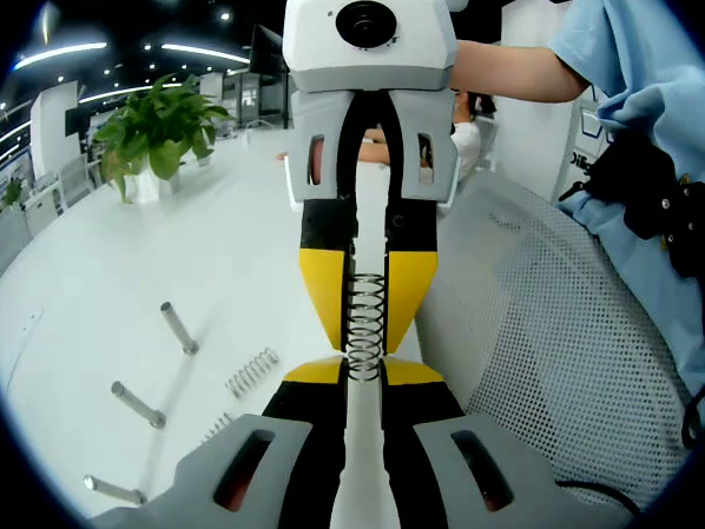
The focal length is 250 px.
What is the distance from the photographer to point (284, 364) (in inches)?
7.84

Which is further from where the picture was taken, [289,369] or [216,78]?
[216,78]

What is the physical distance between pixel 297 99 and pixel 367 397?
0.688ft

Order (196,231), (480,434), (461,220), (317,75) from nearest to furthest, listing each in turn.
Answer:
(480,434)
(317,75)
(461,220)
(196,231)

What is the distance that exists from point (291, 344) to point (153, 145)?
0.498 m

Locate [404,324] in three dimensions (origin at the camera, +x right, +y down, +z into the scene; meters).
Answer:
(0.023, 0.027, 0.106)

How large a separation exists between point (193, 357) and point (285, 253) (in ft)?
0.608

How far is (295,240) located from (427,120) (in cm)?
28.4

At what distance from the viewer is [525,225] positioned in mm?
183

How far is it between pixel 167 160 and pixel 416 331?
21.86 inches

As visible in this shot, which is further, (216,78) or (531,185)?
(216,78)

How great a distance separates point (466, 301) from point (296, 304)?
172 millimetres

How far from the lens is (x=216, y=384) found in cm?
17.2

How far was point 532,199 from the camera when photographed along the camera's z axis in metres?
0.177

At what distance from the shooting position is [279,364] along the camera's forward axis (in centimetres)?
19.8

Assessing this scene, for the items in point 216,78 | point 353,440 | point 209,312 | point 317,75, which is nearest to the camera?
point 317,75

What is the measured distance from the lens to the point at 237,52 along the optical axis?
138.75 inches

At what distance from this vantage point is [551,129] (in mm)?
1021

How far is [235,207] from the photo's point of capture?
1.442 feet

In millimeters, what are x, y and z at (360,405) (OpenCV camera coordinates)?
(6, 111, 173)

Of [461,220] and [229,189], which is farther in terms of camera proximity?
[229,189]

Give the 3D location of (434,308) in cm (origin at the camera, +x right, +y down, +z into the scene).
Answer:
(8.5, 4.6, 24.9)

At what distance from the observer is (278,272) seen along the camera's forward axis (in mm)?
297
